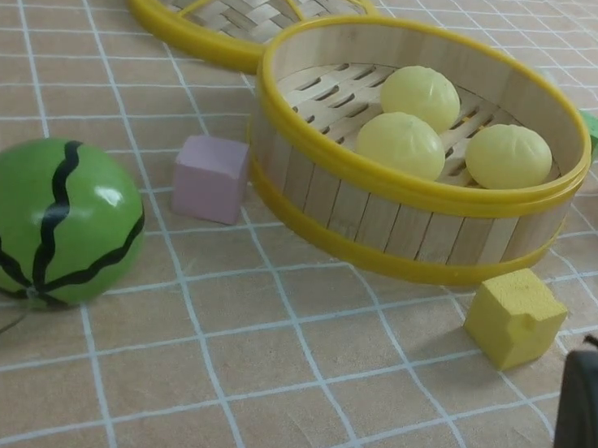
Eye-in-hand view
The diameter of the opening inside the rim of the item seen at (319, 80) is 8.3in.
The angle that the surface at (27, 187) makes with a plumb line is 62 deg.
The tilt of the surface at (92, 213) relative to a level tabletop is 47 deg.
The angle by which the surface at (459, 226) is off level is 88 deg.
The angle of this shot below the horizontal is 38 deg.
